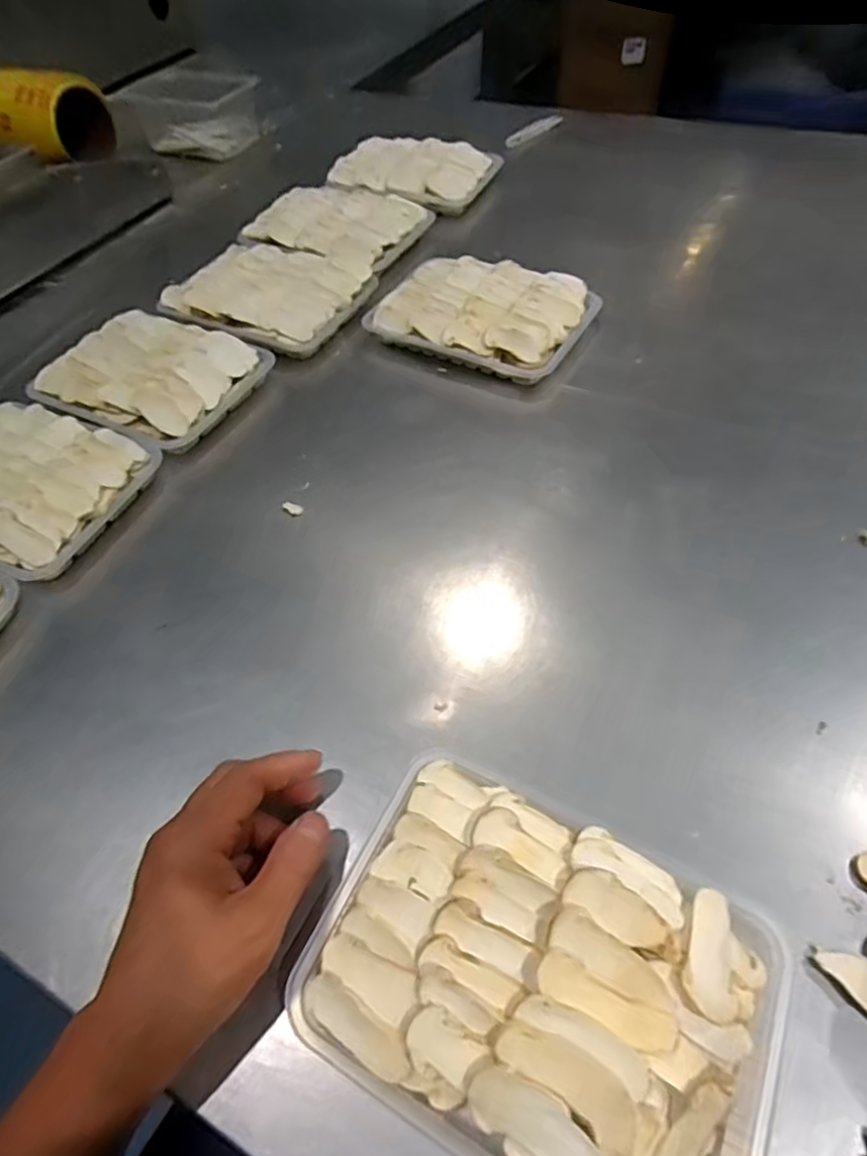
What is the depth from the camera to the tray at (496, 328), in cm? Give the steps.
Opposite edges: (363, 322), (601, 299)
Physical size across the view: about 21.4 cm
Size in pixels = sqrt((601 - 363)^2 + (322 - 299)^2) = 239 px
Focal length: about 620 px
Depth = focal length * physical size / size in pixels = 620 * 21.4 / 239 = 55.5 cm
